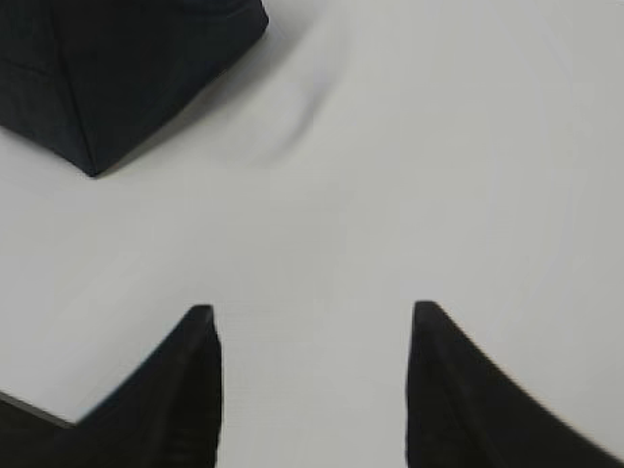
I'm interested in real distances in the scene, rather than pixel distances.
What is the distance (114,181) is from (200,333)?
1.292 feet

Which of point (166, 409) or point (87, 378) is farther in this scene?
point (87, 378)

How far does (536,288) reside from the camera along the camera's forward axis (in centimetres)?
41.9

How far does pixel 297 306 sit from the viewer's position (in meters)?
0.410

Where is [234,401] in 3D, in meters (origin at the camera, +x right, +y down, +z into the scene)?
(-0.043, 0.092, 0.372)

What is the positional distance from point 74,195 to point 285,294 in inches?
6.67

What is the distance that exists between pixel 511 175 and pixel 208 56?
246 mm

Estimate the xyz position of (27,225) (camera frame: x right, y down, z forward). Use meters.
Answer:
(-0.190, -0.006, 0.448)

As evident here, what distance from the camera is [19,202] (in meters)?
0.460

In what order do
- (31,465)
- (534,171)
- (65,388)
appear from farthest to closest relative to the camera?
(534,171) > (65,388) > (31,465)

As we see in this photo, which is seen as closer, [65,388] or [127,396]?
[127,396]

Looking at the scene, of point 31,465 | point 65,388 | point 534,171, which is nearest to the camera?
point 31,465

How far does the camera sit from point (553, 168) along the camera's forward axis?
484 mm

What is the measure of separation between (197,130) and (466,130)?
207 millimetres

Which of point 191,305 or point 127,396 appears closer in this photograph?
point 127,396

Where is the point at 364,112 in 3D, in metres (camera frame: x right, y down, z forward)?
(0.041, -0.096, 0.523)

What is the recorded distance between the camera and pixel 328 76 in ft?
1.808

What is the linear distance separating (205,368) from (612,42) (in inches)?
23.16

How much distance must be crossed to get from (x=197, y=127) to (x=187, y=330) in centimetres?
42.1

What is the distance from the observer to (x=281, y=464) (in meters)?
0.351

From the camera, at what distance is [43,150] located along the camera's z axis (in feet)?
1.612

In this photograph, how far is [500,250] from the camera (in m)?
0.438

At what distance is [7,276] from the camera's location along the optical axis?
1.384 feet
